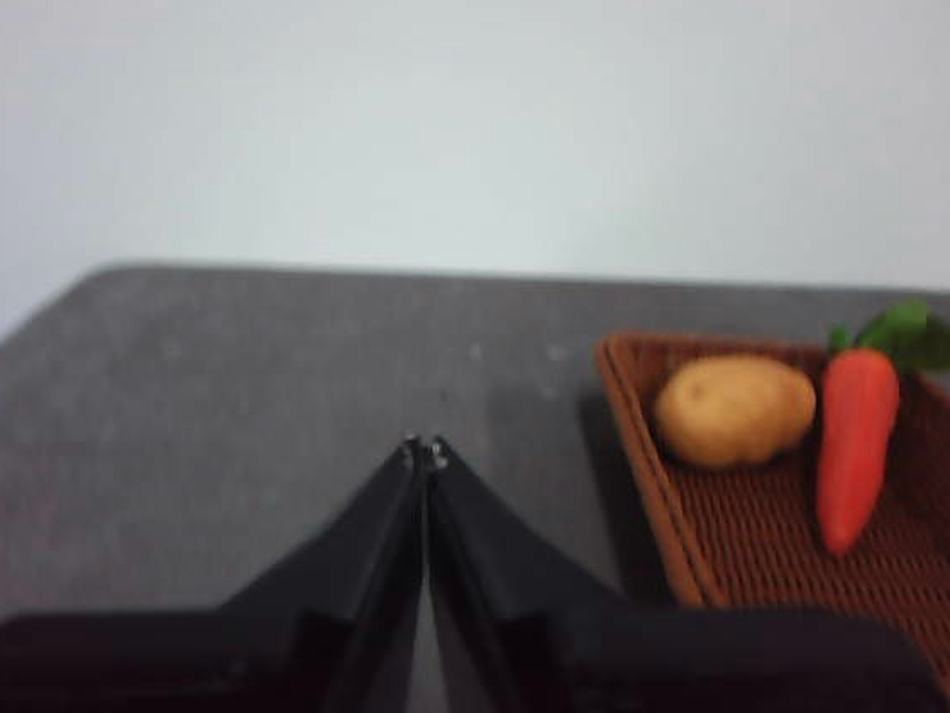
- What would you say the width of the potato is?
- 6.1 cm
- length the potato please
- 8.6 cm
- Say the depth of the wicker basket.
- 40.0 cm
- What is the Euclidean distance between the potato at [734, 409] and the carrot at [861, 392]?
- 7.3 cm
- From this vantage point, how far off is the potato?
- 42.3 cm
